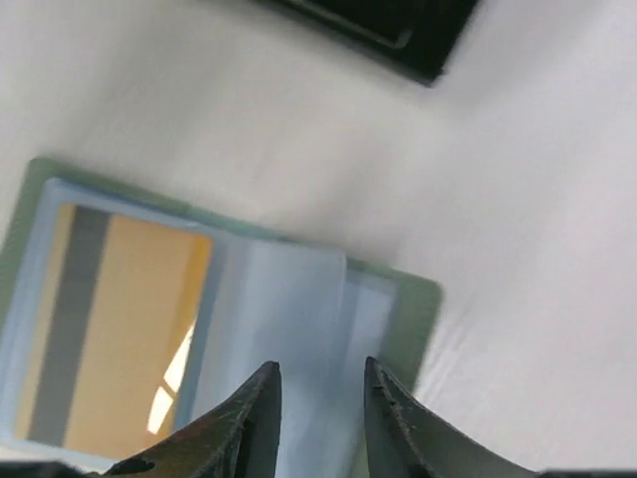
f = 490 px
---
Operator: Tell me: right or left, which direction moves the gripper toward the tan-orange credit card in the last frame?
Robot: Left
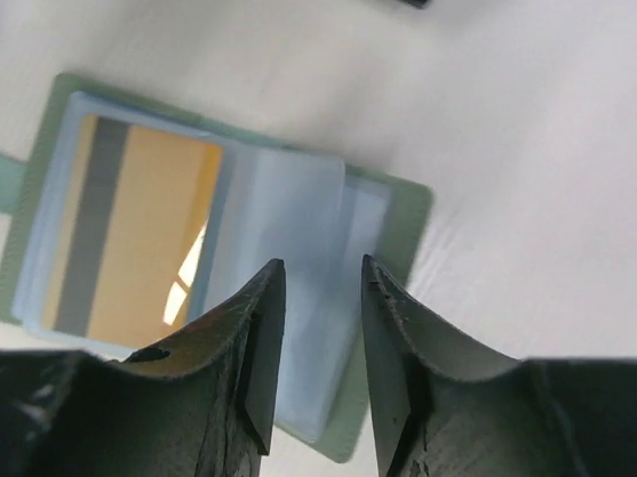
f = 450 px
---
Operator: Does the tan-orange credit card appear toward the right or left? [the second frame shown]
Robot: Left
